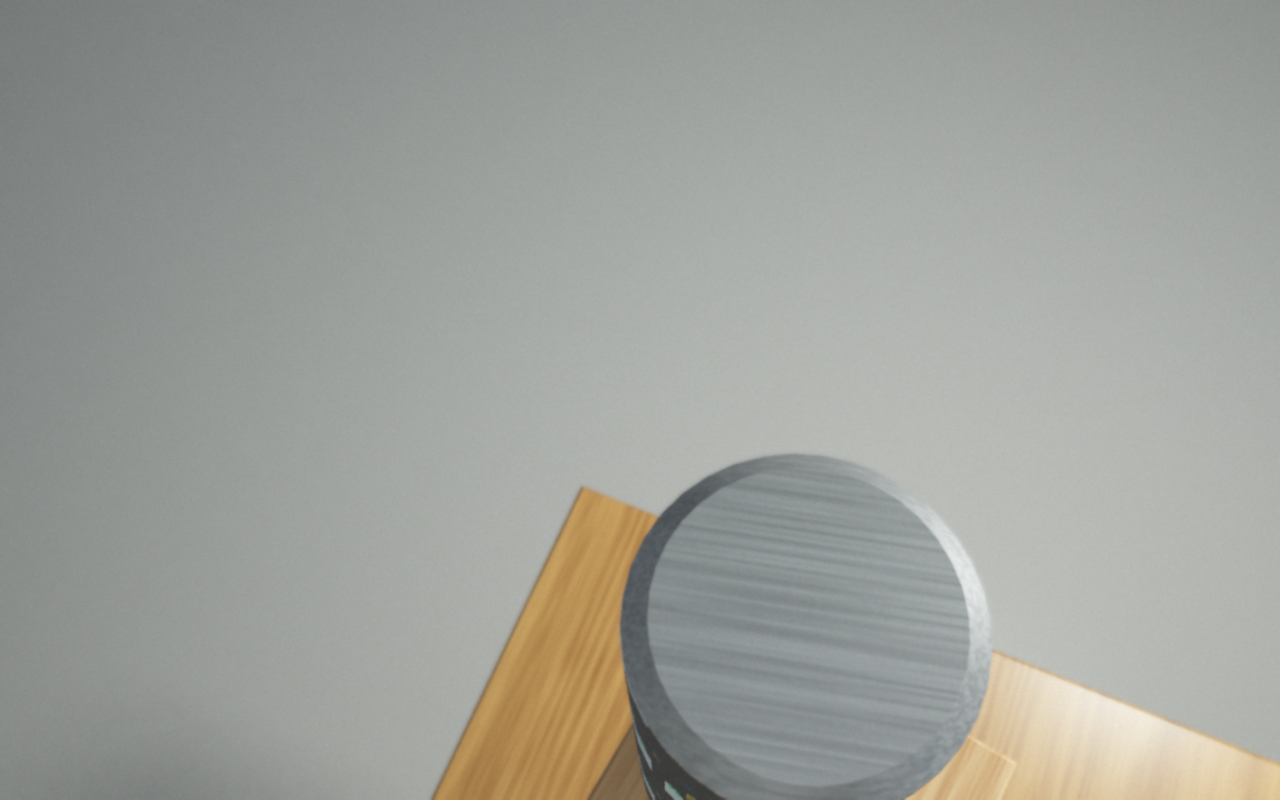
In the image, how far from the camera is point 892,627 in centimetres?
15.6

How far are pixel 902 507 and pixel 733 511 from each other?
0.03 metres

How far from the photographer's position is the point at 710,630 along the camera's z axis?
6.15 inches

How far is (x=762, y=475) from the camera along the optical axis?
0.545 feet

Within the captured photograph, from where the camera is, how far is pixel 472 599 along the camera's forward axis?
47.30 inches

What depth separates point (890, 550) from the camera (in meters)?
0.16

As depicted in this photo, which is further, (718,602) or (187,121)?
(187,121)

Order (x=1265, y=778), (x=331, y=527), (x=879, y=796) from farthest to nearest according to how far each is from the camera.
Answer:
1. (x=331, y=527)
2. (x=1265, y=778)
3. (x=879, y=796)

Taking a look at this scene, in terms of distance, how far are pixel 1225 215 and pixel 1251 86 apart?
0.22 meters

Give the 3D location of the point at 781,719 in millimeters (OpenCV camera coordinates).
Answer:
(19, 43, 151)

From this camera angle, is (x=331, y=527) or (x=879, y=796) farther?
(x=331, y=527)

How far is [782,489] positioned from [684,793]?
2.02 inches

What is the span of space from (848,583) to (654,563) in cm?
2.8

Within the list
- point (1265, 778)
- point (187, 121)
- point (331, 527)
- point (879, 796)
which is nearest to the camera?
point (879, 796)

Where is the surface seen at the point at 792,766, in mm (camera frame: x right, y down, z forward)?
(20, 49, 148)

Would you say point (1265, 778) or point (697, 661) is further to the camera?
point (1265, 778)

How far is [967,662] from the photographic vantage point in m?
0.15

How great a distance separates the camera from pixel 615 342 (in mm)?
1332

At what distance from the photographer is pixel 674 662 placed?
155 mm

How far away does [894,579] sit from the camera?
0.16m

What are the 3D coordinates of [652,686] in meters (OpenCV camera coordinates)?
(0.002, 0.040, 0.154)

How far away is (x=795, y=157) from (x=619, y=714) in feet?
3.38
